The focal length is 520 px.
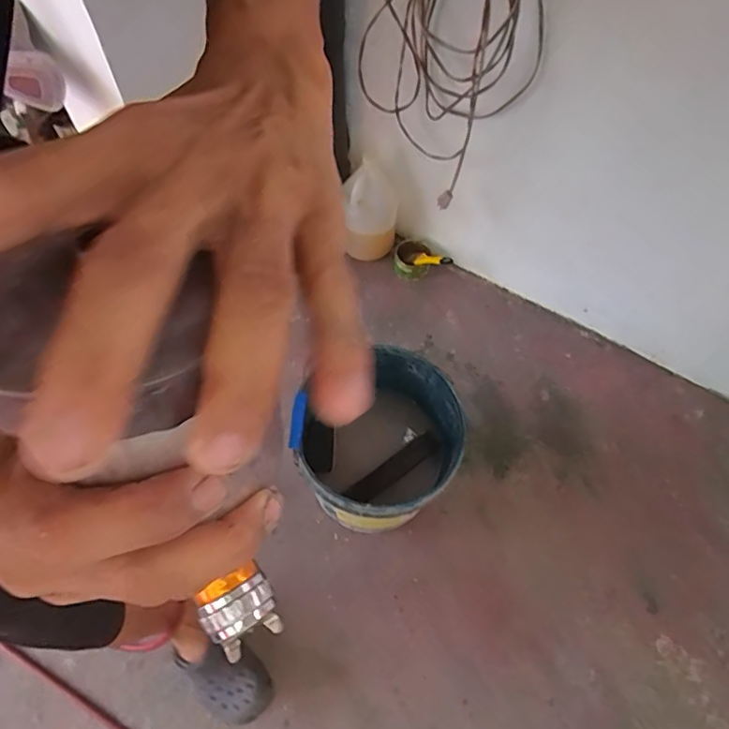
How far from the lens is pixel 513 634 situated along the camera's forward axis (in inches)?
40.87

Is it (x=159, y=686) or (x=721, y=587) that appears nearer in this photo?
(x=159, y=686)

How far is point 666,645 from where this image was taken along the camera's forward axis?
1052 mm

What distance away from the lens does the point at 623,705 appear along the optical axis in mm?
1007

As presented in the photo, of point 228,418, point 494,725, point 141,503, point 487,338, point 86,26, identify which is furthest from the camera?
point 487,338

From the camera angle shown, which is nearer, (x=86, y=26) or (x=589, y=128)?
(x=86, y=26)

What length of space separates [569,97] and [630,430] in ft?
2.54

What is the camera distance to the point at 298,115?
20.9 cm

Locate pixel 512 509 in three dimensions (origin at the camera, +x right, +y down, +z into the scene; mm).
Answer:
(334, 327, 1178)

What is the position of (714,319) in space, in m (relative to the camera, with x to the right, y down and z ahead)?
(0.859, -0.109, 1.278)

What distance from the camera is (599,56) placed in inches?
34.86

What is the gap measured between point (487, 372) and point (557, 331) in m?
0.24

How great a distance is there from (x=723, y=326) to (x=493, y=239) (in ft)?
1.96

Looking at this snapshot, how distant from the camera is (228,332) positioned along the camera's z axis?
0.13m

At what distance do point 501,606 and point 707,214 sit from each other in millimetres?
888

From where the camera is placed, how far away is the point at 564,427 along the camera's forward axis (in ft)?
4.20

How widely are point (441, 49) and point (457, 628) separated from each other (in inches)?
46.15

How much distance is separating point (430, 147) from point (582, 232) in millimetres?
413

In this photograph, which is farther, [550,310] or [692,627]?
[550,310]

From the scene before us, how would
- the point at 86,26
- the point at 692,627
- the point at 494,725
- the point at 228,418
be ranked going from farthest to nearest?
the point at 692,627
the point at 494,725
the point at 86,26
the point at 228,418

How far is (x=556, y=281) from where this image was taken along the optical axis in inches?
54.65

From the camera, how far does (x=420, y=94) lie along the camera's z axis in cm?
119.9

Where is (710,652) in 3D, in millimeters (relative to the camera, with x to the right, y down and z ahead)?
(703, 585, 1057)
